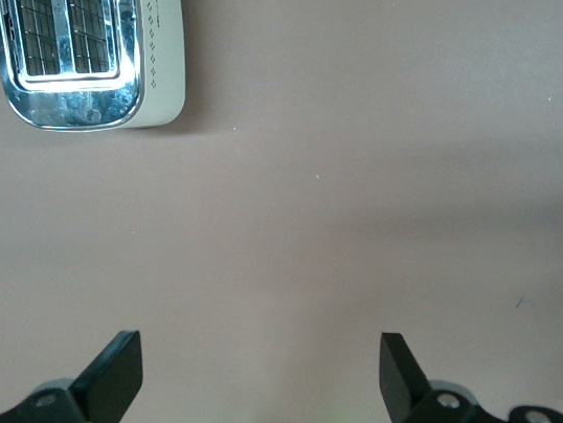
Depth to point (x=203, y=183), please. Roughly is fine. Answer: 0.61 meters
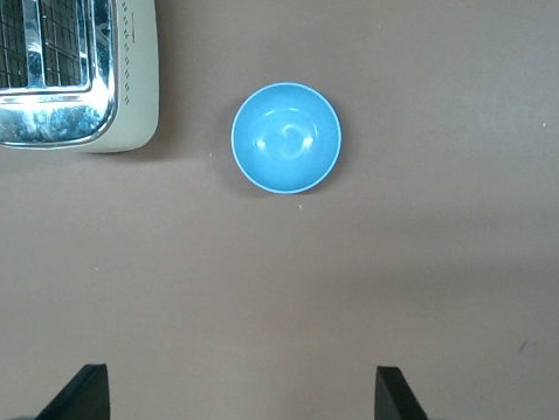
Depth to point (x=83, y=48), please. Roughly is fine. Answer: 0.43 meters
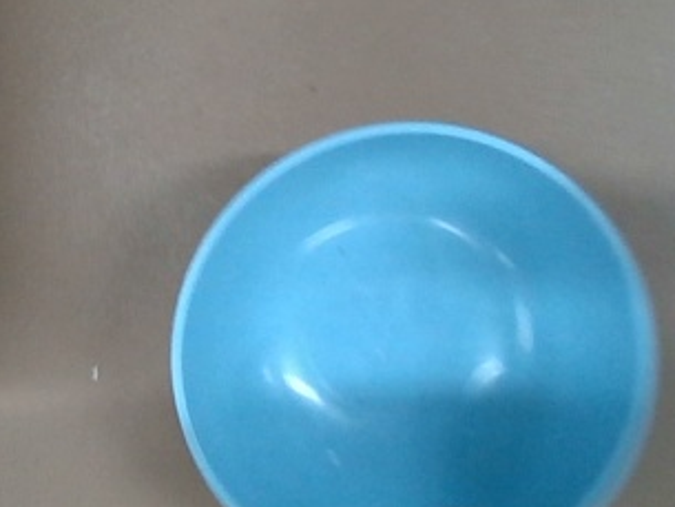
Depth to point (x=614, y=180), please. Roughly is fine. Answer: 0.30 meters
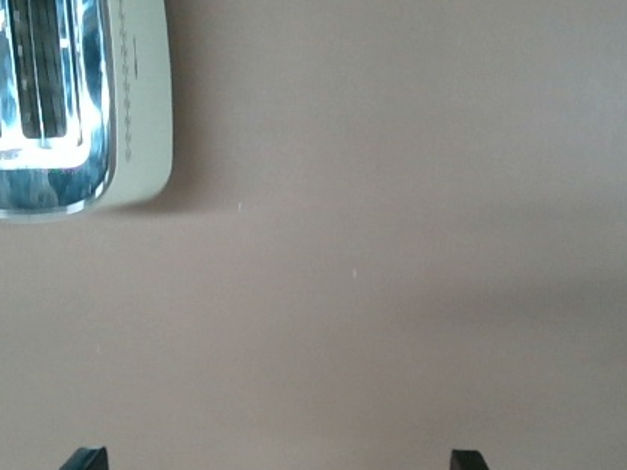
Depth to point (x=294, y=151), please. Roughly is fine. Answer: 0.60 meters
